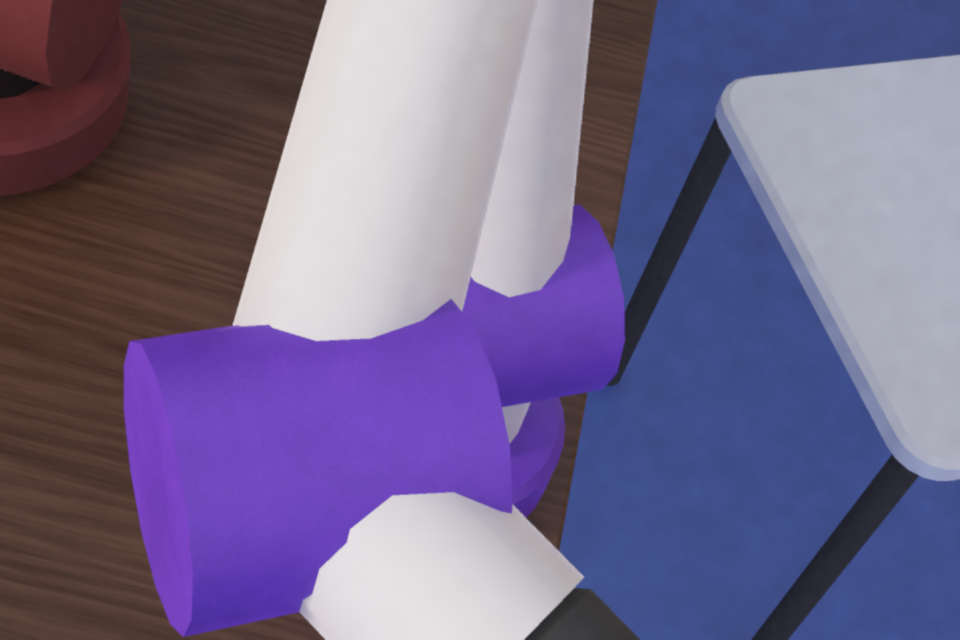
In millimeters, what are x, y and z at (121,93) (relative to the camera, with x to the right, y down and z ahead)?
(-165, -104, 777)

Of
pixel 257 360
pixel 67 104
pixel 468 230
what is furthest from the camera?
pixel 67 104

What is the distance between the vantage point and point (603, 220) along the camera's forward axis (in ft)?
2.724

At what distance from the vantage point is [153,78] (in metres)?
0.823

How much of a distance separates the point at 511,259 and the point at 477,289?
0.017m

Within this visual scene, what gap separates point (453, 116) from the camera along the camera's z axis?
44.0 cm

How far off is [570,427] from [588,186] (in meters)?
0.146

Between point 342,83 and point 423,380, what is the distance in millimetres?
85

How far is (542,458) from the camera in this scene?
0.697 m

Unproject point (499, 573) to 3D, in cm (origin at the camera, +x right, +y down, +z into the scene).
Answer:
(0.5, 6.0, 40.3)

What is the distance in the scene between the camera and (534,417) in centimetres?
70.8

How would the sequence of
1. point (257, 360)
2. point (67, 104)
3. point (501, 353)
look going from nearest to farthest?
point (257, 360) < point (501, 353) < point (67, 104)

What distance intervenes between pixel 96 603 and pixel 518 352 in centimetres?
19.3

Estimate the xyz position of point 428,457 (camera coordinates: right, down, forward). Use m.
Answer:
(-0.012, 0.033, 0.405)

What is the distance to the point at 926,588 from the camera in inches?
72.84

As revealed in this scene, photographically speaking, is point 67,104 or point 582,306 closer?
point 582,306

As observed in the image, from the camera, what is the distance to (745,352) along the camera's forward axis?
6.545 feet

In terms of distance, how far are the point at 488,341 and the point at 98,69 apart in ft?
0.879

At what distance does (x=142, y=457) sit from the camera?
431 millimetres

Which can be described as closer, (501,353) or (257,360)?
(257,360)

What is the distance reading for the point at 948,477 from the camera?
1.382 meters

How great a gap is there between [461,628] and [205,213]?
1.380 ft

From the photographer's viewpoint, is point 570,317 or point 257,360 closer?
point 257,360
